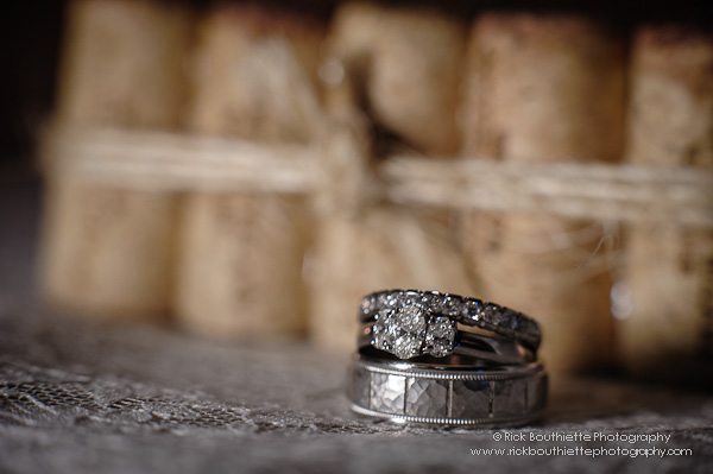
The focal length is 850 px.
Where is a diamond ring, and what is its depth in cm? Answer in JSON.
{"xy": [439, 323], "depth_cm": 9.2}
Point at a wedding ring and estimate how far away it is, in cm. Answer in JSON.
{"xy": [448, 391], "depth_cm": 9.0}
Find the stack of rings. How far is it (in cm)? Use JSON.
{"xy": [446, 361], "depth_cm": 9.3}
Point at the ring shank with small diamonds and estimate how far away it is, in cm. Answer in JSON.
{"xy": [456, 314], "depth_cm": 9.2}
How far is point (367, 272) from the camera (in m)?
0.12
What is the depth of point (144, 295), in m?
0.14
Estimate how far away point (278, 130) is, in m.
0.13
